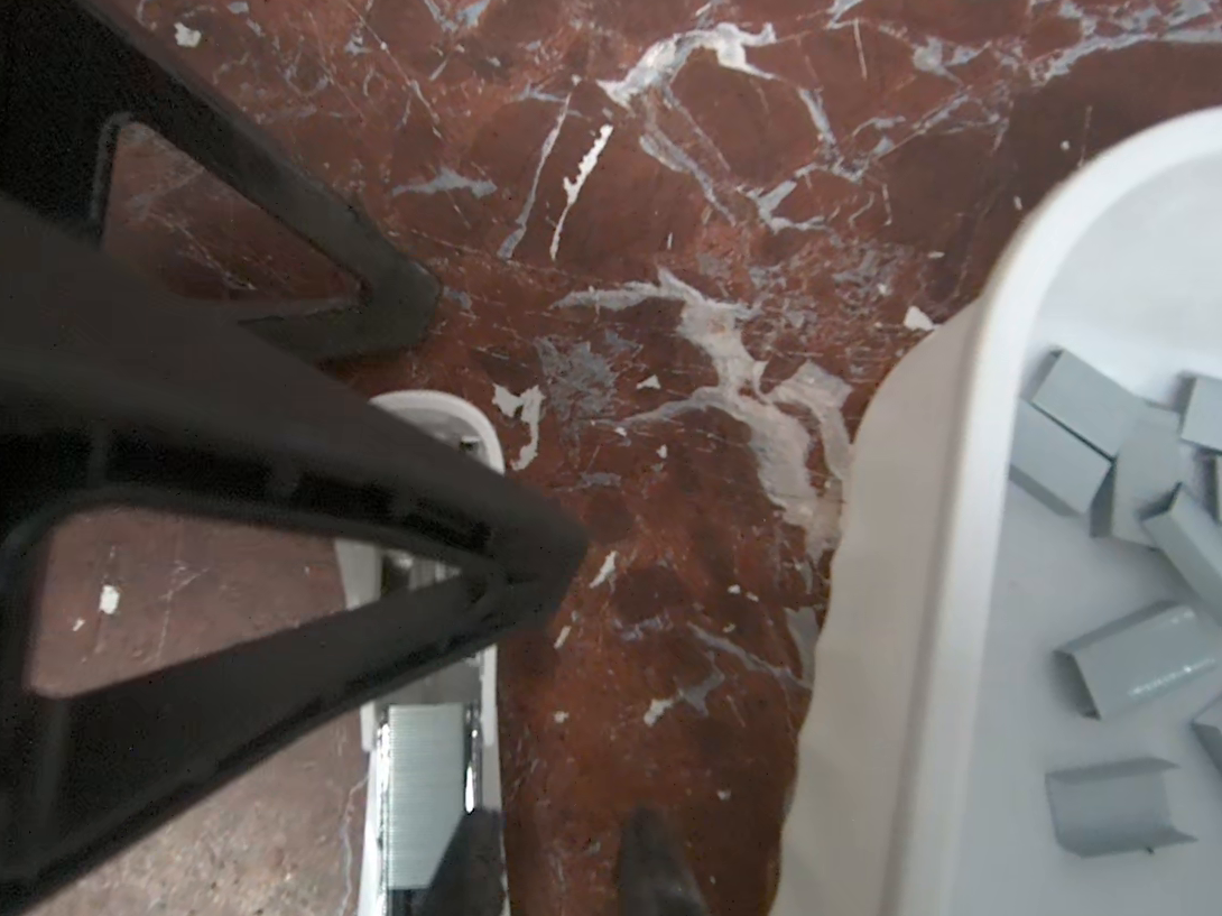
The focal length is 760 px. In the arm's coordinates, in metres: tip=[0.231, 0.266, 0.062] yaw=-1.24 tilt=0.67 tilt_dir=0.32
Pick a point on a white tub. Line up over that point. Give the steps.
White tub: at (941, 492)
Going straight down, the gripper lands at: (541, 750)
Gap right in the image ≈ 0.050 m
Gap up in the image ≈ 0.040 m
Image right, in the arm's axes = (cos(yaw), sin(yaw)) = (cos(-1.24), sin(-1.24)) = (0.325, -0.946)
Image up, in the arm's axes = (-sin(yaw), cos(yaw)) = (0.946, 0.325)
Move = gap right × image right + gap up × image up = 0.050 × (0.325, -0.946) + 0.040 × (0.946, 0.325) = (0.054, -0.034) m
Goal = tip + move = (0.231, 0.266) + (0.054, -0.034) = (0.285, 0.232) m
Length of the move = √(0.054² + (-0.034)²) = 0.064 m
Lined up to begin with (within 0.02 m)? 0.064 ≥ 0.02, so no
